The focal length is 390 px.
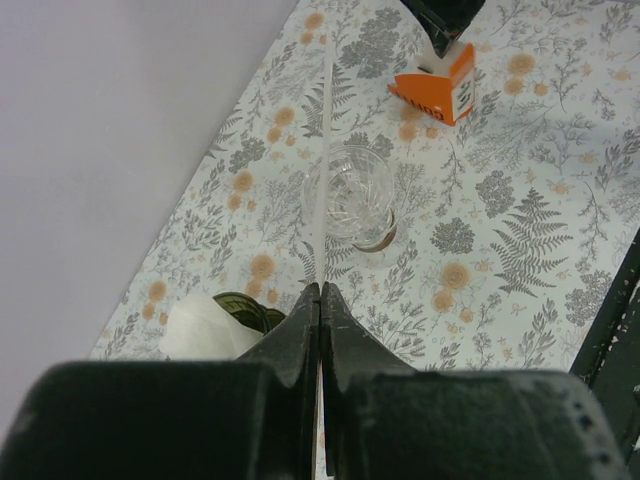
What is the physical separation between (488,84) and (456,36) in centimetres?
17.9

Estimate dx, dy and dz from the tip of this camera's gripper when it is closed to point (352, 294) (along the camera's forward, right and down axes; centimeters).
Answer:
(46.3, 4.3, 6.4)

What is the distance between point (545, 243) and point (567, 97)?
0.757 feet

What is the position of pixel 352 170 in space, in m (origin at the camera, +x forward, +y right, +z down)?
(0.449, 0.030, -0.081)

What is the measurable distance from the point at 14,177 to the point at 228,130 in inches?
14.43

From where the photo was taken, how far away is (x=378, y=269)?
1.998 ft

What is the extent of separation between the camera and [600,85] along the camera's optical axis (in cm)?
57.3

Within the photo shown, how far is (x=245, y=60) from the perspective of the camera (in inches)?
30.61

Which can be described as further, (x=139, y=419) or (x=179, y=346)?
(x=179, y=346)

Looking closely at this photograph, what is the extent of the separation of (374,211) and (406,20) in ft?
1.582

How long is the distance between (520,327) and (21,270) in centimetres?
72.4

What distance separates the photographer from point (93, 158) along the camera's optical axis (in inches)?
23.76

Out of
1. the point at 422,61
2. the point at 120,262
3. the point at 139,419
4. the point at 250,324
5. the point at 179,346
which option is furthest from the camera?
the point at 120,262

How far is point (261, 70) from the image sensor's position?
0.792 m

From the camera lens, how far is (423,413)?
31 millimetres

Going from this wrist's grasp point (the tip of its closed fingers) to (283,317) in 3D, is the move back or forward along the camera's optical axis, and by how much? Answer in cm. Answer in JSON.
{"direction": "forward", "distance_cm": 36.5}

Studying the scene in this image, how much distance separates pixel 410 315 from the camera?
0.576 meters

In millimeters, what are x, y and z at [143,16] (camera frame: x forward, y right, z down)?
(580, -273, -336)

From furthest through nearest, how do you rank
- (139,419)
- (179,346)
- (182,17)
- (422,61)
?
(182,17)
(422,61)
(179,346)
(139,419)

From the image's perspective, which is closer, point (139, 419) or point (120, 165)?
point (139, 419)

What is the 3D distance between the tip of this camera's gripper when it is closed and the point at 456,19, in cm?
45.9

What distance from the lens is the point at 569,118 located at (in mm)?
575

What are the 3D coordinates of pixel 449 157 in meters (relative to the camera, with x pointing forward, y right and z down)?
(0.619, 0.195, -0.132)

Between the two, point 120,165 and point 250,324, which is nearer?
point 250,324

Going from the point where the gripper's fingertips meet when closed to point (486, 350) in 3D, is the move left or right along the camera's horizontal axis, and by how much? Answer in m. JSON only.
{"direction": "right", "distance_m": 0.221}

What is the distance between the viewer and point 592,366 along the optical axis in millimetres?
490

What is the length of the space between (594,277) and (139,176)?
721mm
